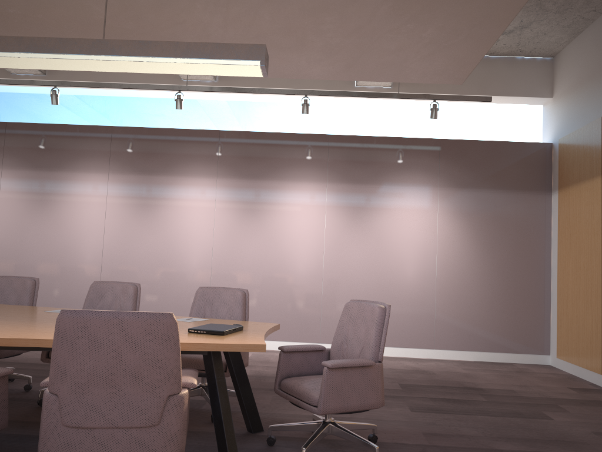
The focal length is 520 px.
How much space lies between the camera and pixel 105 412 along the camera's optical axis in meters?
2.11

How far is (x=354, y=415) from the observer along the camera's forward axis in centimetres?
416

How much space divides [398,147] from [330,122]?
3.62 feet

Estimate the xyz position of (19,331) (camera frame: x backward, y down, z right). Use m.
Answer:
(-2.79, 0.56, -1.51)

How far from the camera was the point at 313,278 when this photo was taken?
7219mm

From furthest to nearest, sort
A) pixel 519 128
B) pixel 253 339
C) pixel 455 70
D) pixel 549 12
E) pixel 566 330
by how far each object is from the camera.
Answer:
pixel 519 128, pixel 566 330, pixel 549 12, pixel 455 70, pixel 253 339

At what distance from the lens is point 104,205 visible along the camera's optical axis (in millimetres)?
7396

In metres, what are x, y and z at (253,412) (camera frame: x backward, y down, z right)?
(-3.60, 1.29, -0.33)

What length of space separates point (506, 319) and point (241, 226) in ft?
12.6

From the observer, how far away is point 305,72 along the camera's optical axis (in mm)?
5200

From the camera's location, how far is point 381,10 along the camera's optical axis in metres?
3.90

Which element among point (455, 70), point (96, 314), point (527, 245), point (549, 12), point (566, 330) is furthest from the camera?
point (527, 245)

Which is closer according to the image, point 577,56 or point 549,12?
point 549,12

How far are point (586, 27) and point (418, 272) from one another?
3.70 m

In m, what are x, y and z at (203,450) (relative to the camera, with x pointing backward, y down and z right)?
(-3.23, 1.39, -0.61)

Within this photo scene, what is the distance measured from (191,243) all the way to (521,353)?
4750 mm

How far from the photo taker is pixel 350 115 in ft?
25.3

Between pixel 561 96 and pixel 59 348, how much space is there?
7057mm

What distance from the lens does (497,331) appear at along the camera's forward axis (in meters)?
7.09

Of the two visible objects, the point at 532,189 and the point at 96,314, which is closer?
the point at 96,314

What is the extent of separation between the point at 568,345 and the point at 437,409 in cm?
300

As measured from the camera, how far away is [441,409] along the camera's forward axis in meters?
4.48

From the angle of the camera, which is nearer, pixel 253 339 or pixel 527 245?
pixel 253 339
